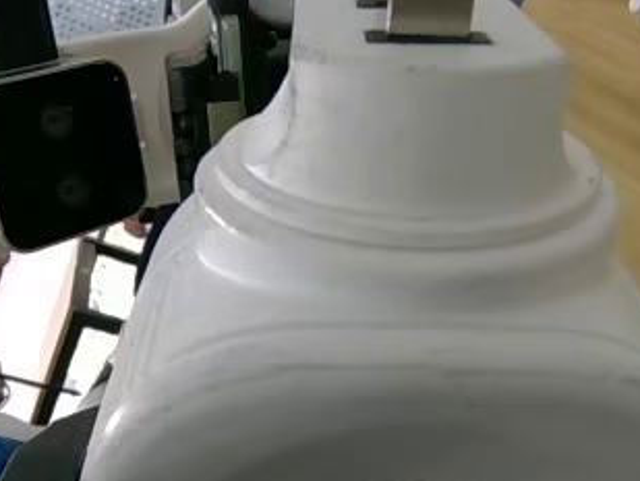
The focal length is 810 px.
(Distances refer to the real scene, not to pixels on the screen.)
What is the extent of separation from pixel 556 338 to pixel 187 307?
30 mm

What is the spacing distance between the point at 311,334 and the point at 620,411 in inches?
0.94

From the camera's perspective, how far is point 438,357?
0.197ft

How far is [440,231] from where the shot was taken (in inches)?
2.47

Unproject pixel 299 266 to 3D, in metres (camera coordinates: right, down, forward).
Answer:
(-0.002, 0.002, 0.065)

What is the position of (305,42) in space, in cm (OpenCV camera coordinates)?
(-0.1, -1.6, 6.7)

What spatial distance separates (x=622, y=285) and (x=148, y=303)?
0.04 m

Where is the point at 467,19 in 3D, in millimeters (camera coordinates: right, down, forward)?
(12, -18, 69)

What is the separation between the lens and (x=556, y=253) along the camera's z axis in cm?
6.4

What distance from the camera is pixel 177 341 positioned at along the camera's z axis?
6.4 cm

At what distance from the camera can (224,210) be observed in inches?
2.79

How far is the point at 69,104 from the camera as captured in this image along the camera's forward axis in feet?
0.71

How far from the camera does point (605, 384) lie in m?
0.06

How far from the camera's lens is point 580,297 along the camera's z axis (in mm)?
66

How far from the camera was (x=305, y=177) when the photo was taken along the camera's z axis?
0.07 meters

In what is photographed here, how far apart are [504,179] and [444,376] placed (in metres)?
0.02
